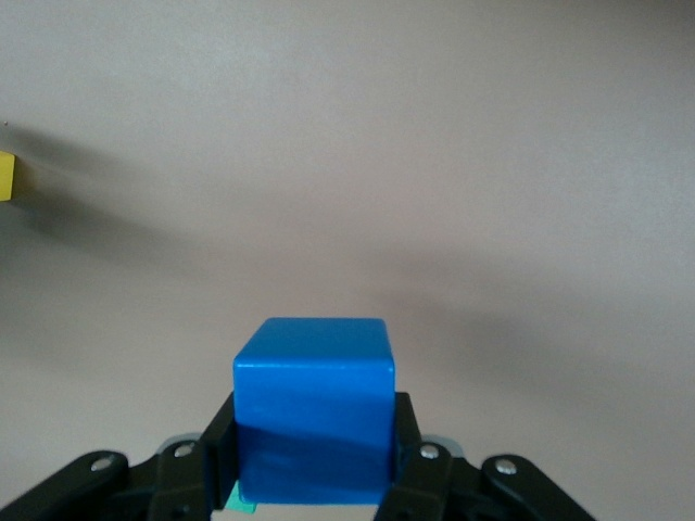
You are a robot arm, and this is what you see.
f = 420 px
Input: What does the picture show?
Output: A black gripper holds a blue block over a plain pale surface, with part of a yellow object at the left edge.
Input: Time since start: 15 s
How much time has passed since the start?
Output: 15 seconds have passed since the start.
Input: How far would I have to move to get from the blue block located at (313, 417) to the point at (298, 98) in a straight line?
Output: 34.4 centimeters or so.
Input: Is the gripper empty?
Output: No, it isn't.
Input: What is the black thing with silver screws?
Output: A gripper.
